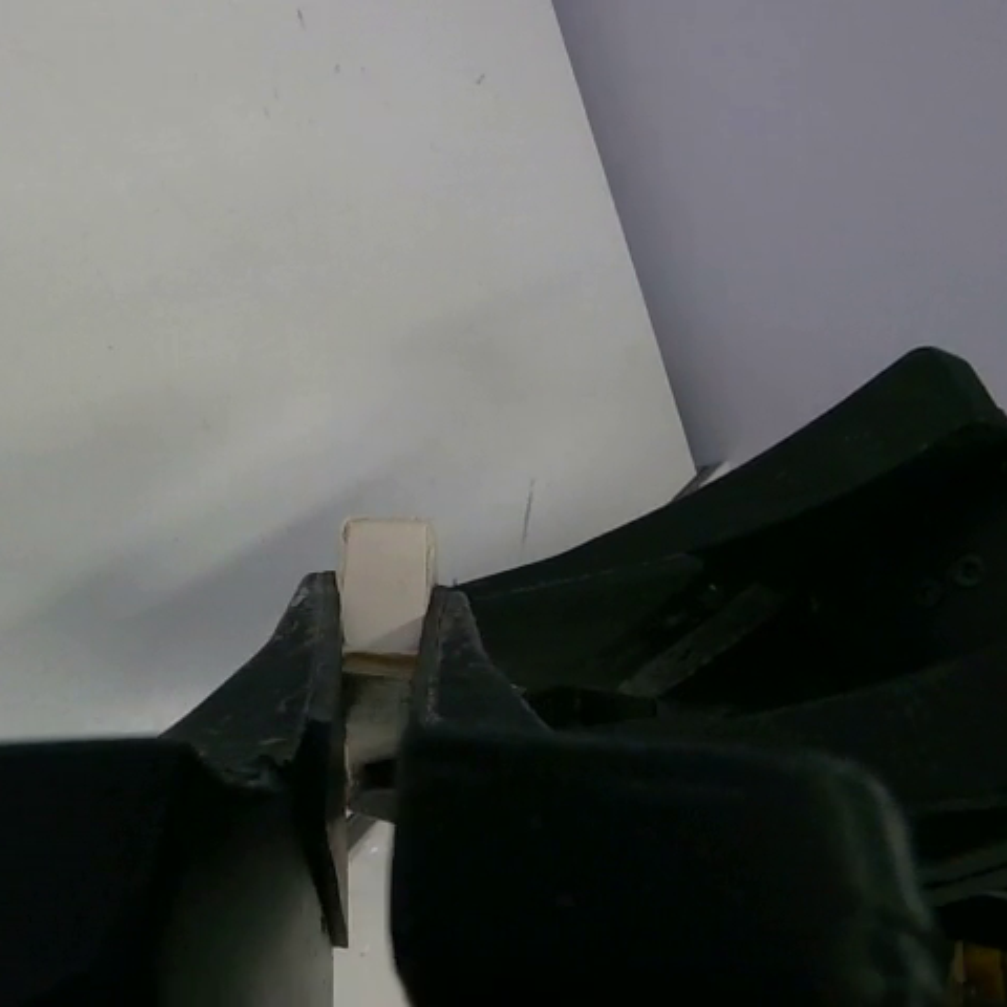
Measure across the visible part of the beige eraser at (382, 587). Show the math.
Physical size ≈ 1.4 cm
Edge pixels: (340, 587), (431, 587)
Size in the image = 431 − 340 = 91 px
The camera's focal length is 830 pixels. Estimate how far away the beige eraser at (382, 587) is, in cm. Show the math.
Distance from the camera = focal length × physical size ÷ size in the image = 830 × 1.4 ÷ 91 = 12.8 cm
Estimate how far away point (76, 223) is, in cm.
32.7
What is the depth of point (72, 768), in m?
0.033
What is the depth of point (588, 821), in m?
0.032
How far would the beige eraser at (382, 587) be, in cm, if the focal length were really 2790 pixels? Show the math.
Distance from the camera = focal length × physical size ÷ size in the image = 2790 × 1.4 ÷ 91 = 42.9 cm
